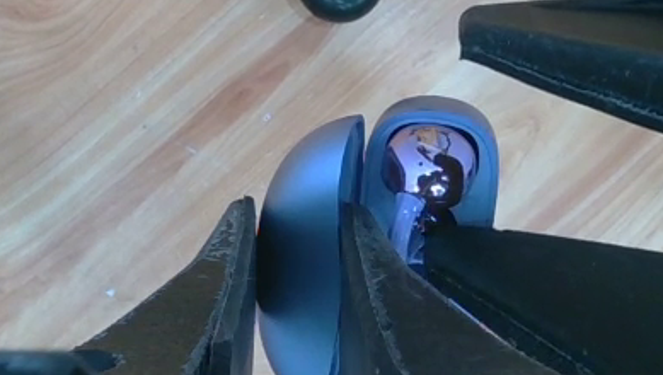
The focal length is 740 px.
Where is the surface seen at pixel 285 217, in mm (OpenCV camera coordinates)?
(-8, 5, 133)

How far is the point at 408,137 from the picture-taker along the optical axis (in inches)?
5.62

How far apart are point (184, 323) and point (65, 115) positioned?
24.9cm

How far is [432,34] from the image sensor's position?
1.104ft

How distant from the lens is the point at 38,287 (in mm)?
322

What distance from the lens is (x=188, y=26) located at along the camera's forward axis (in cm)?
31.5

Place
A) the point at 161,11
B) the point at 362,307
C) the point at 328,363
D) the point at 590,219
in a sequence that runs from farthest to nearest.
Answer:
the point at 590,219
the point at 161,11
the point at 328,363
the point at 362,307

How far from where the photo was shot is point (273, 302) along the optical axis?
0.447 ft

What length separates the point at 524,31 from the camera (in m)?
0.114

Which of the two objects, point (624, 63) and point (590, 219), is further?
point (590, 219)

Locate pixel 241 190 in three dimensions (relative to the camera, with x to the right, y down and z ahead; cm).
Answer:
(-4.1, 0.1, 33.2)

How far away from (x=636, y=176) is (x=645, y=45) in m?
0.286

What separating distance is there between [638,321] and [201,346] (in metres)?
0.081

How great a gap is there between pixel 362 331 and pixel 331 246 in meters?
0.042

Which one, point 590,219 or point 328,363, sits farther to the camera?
point 590,219

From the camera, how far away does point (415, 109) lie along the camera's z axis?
0.474ft

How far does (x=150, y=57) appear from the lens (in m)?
0.314

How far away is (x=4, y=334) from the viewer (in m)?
0.322

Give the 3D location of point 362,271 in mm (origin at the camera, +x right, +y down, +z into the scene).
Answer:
(4, 12, 105)

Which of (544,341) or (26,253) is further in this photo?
(26,253)

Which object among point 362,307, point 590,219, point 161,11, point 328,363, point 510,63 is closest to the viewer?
point 362,307

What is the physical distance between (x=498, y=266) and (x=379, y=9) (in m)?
0.214
